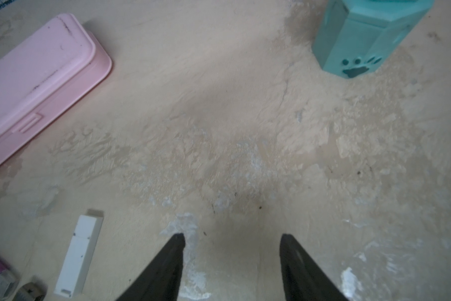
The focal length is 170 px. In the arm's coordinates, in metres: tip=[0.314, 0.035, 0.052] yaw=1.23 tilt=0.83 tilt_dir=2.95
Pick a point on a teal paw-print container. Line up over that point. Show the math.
Teal paw-print container: at (364, 39)
Spot straight below the gripper: (241, 237)
Offset right in the picture ≈ 0.094 m
Offset up in the picture ≈ 0.125 m
Picture right, in the arm's axes = (cos(yaw), sin(yaw)) = (cos(1.23), sin(1.23)) = (0.334, 0.942)
Picture up, in the arm's axes = (-sin(yaw), cos(yaw)) = (-0.942, 0.334)
Move = offset right * picture right + offset up * picture up = 0.094 * (0.334, 0.942) + 0.125 * (-0.942, 0.334) = (-0.086, 0.130) m
New position = tip + move = (0.314, 0.035) + (-0.086, 0.130) = (0.228, 0.165) m
Length of the move = sqrt((-0.086)^2 + 0.130^2) = 0.156 m
Lined up before the move (within 0.02 m)? 0.156 >= 0.02, so no
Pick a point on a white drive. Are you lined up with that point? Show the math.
White drive: at (78, 255)
Spot straight below the gripper: (241, 237)
Offset right in the picture ≈ -0.135 m
Offset up in the picture ≈ -0.016 m
Picture right, in the arm's axes = (cos(yaw), sin(yaw)) = (cos(1.23), sin(1.23)) = (0.334, 0.942)
Picture up, in the arm's axes = (-sin(yaw), cos(yaw)) = (-0.942, 0.334)
Move = offset right * picture right + offset up * picture up = -0.135 * (0.334, 0.942) + (-0.016) * (-0.942, 0.334) = (-0.030, -0.133) m
New position = tip + move = (0.314, 0.035) + (-0.030, -0.133) = (0.284, -0.098) m
Length of the move = sqrt((-0.030)^2 + (-0.133)^2) = 0.136 m
Lined up (within 0.02 m)? 0.136 >= 0.02, so no
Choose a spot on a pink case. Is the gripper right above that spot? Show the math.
Pink case: at (41, 78)
Spot straight below the gripper: (241, 237)
Offset right in the picture ≈ -0.199 m
Offset up in the picture ≈ 0.134 m
Picture right, in the arm's axes = (cos(yaw), sin(yaw)) = (cos(1.23), sin(1.23)) = (0.334, 0.942)
Picture up, in the arm's axes = (-sin(yaw), cos(yaw)) = (-0.942, 0.334)
Move = offset right * picture right + offset up * picture up = -0.199 * (0.334, 0.942) + 0.134 * (-0.942, 0.334) = (-0.193, -0.143) m
New position = tip + move = (0.314, 0.035) + (-0.193, -0.143) = (0.121, -0.108) m
Length of the move = sqrt((-0.193)^2 + (-0.143)^2) = 0.240 m
Lined up (within 0.02 m)? 0.240 >= 0.02, so no
